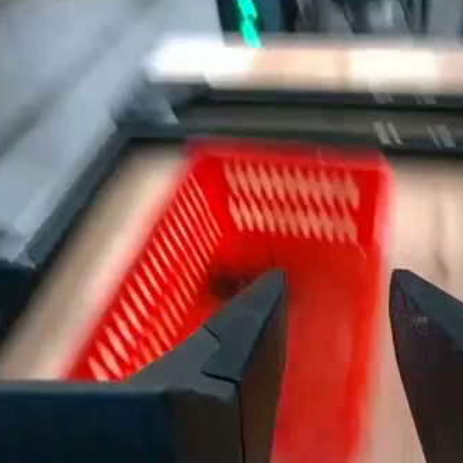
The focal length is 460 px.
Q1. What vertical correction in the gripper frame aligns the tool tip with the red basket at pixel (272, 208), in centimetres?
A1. 4 down

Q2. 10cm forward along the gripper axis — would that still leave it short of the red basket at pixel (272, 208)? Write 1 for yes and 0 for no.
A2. 1

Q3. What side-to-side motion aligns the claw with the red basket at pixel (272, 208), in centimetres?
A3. 3 to the left

